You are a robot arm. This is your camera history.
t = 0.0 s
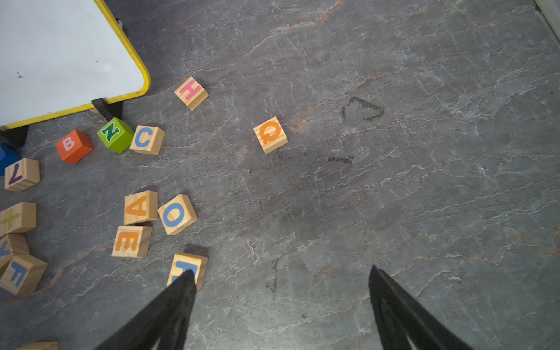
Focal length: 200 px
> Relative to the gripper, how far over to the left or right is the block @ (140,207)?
158 millimeters to the left
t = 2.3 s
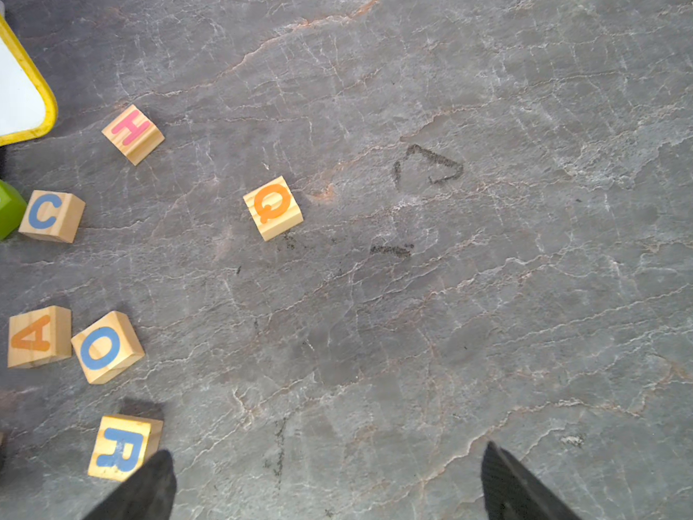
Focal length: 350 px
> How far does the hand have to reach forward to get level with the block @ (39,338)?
112 millimeters
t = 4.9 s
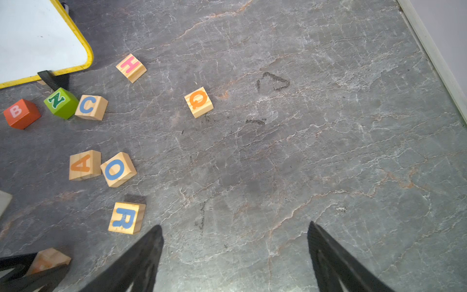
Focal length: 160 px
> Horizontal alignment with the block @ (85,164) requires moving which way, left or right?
Left
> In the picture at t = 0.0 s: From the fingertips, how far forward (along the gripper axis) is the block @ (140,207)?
114 millimeters
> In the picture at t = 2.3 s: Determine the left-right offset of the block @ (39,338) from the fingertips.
179 millimeters to the left
